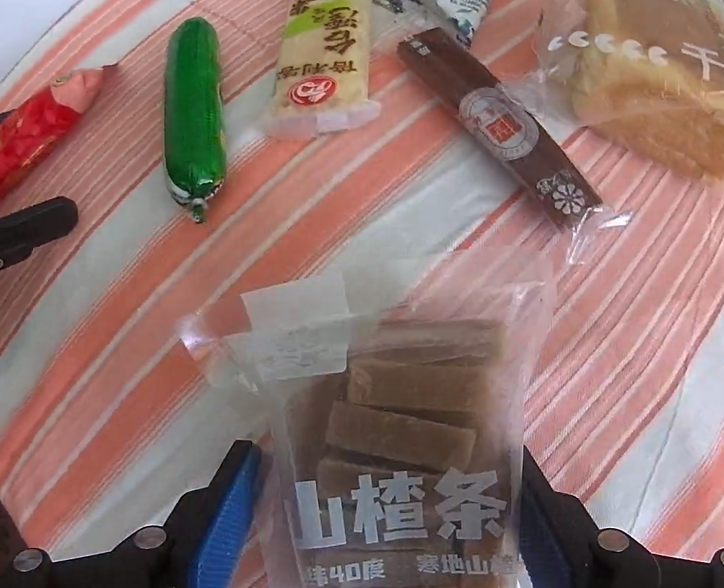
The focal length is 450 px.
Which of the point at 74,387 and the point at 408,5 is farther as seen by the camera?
the point at 408,5

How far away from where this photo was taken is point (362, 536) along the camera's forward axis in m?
0.085

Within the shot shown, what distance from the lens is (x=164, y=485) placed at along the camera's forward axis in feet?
0.336

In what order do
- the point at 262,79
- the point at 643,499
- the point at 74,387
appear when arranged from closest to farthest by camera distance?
the point at 643,499 → the point at 74,387 → the point at 262,79

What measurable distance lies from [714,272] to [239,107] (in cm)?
15.4

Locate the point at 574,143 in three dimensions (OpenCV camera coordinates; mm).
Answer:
(61, -45, 115)

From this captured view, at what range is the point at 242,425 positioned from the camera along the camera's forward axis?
105 mm

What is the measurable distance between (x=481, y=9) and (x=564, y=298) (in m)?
0.108

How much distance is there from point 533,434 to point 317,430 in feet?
0.164

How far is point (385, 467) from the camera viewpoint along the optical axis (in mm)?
90

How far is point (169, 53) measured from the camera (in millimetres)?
137

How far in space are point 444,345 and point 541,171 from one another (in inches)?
2.22

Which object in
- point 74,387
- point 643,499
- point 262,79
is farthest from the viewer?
point 262,79

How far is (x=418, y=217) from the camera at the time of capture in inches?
4.44

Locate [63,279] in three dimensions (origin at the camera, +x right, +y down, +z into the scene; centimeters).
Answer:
(-9.6, -0.7, 12.1)

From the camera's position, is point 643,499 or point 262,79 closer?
point 643,499

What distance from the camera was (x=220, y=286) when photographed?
114mm

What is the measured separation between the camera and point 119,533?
0.100m

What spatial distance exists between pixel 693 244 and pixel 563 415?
0.066 m

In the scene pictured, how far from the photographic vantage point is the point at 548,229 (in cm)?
10.8

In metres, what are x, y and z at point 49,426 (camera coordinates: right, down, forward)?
(-0.097, 0.038, 0.108)

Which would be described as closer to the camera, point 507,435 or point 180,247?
point 507,435

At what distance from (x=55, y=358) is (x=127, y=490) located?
0.048 m
